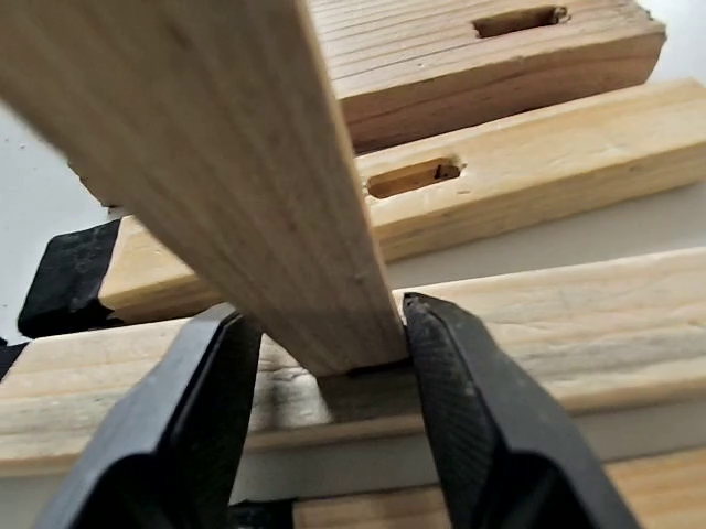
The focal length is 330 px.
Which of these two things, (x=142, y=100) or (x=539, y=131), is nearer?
(x=142, y=100)

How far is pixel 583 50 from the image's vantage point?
12.5 cm

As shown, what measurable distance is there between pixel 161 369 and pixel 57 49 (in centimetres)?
5.1

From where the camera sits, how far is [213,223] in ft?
0.17

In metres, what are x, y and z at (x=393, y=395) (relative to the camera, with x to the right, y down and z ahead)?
(0.012, 0.030, 0.091)

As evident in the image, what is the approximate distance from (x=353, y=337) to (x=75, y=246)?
0.12 m

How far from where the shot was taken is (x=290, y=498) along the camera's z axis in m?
0.10

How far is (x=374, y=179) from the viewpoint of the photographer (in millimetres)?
120

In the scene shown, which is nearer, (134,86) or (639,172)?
(134,86)

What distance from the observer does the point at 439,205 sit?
0.11m

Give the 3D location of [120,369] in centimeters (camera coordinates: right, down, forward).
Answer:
(-6.7, 2.5, 9.9)

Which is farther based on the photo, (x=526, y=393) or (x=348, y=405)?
(x=348, y=405)

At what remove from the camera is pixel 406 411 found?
89 millimetres

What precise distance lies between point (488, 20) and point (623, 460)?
162 millimetres

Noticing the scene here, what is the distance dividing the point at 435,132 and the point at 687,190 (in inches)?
3.84

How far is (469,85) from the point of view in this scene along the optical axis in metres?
0.13

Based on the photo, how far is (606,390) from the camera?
0.09 meters

